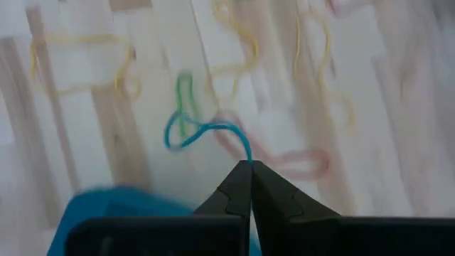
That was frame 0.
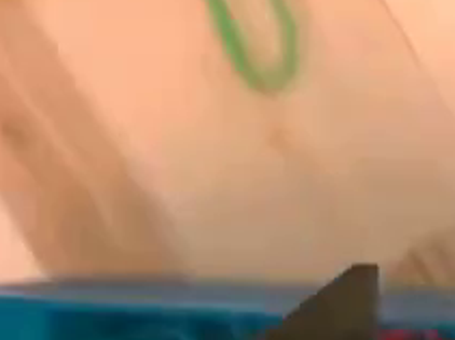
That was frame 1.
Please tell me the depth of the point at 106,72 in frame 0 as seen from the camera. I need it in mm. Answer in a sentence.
The camera is separated from the point at 106,72 in frame 0 by 254 mm.
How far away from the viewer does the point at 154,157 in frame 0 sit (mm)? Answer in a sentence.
By my estimate, the point at 154,157 in frame 0 is 256 mm from the camera.
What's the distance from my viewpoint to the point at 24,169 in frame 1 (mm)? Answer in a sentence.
The point at 24,169 in frame 1 appears at a camera distance of 237 mm.
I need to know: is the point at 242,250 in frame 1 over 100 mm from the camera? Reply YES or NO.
YES.
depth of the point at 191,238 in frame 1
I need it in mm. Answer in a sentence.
Seen from the camera, the point at 191,238 in frame 1 lies at a depth of 225 mm.
